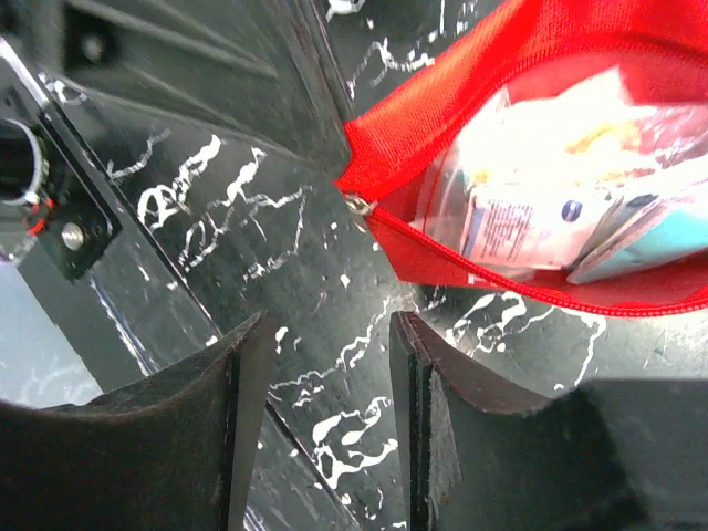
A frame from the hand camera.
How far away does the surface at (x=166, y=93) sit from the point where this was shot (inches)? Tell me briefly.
From the lens, the surface at (x=166, y=93) is about 4.7 inches away.
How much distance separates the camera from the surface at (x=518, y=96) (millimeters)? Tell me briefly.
The surface at (x=518, y=96) appears at a camera distance of 148 millimeters.
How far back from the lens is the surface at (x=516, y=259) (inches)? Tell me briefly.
The distance between the lens and the surface at (x=516, y=259) is 6.2 inches.
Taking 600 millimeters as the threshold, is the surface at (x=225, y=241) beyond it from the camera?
no
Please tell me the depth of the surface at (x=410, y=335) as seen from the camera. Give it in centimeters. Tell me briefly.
The estimated depth of the surface at (x=410, y=335) from the camera is 11.5 centimeters.
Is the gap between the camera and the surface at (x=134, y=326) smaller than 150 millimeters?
no
